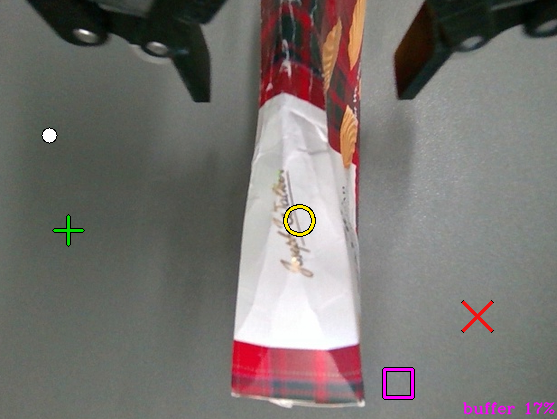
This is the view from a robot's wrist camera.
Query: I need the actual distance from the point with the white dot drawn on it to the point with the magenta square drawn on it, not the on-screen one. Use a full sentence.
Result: From the point with the white dot drawn on it to the point with the magenta square drawn on it it is 27.2 cm.
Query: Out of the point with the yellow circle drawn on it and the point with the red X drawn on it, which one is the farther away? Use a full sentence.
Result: Of the point with the yellow circle drawn on it and the point with the red X drawn on it, the one farther from the camera is the point with the red X drawn on it.
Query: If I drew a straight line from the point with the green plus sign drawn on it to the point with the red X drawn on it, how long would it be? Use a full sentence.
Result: Measured in 3D, the distance from the point with the green plus sign drawn on it to the point with the red X drawn on it is 25.5 cm.
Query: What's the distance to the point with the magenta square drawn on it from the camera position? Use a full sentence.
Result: The distance from the camera to the point with the magenta square drawn on it is 19.3 cm.
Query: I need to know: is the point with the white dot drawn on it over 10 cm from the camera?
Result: yes
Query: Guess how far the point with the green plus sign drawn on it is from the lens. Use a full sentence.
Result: The distance from the camera to the point with the green plus sign drawn on it is 23.2 cm.
